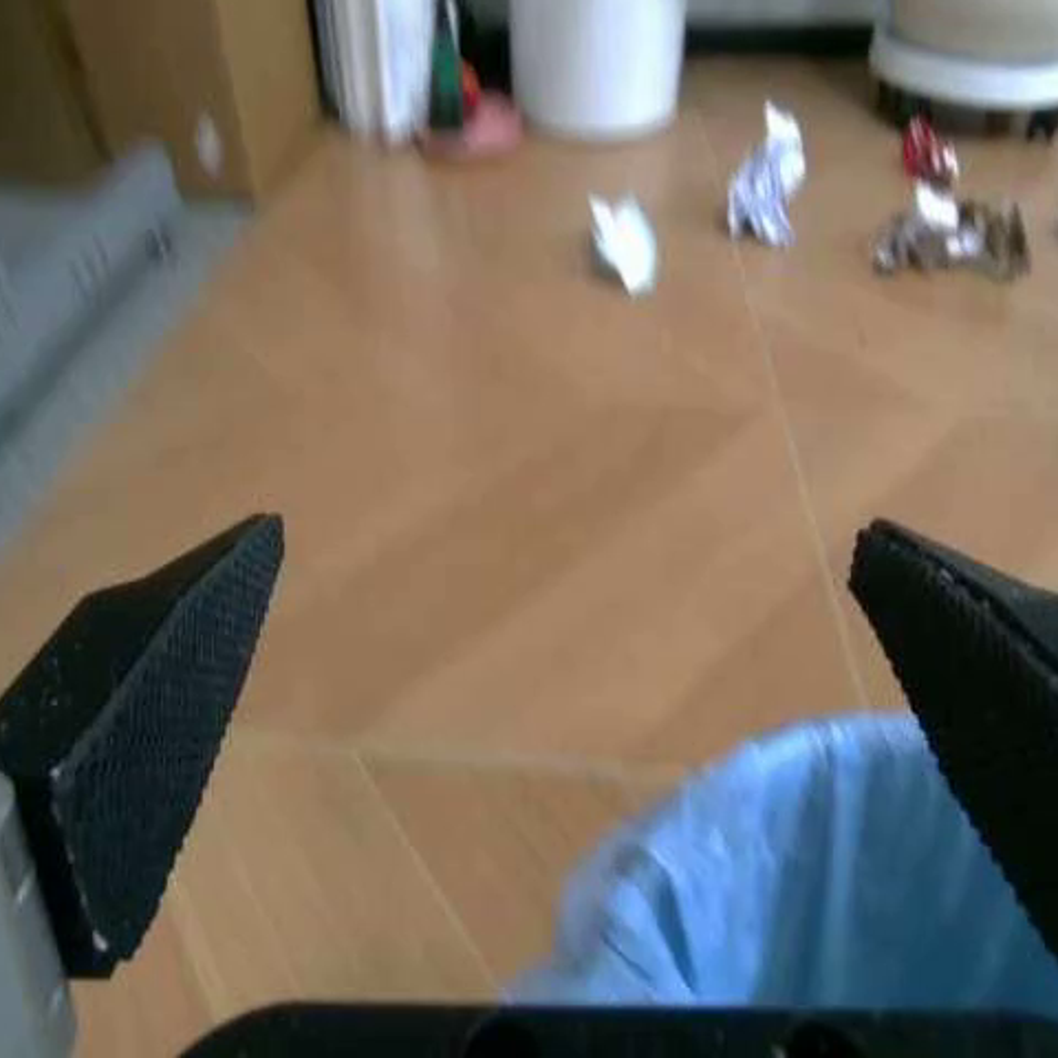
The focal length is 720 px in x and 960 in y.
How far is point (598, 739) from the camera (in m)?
0.53
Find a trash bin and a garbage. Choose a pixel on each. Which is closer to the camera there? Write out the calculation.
Trash bin: at (596, 65), depth: about 127.4 cm
Garbage: at (768, 181), depth: about 105.8 cm
Comparison: 105.8 < 127.4
Answer: garbage
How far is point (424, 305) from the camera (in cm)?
94.7
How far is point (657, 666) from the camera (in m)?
0.57
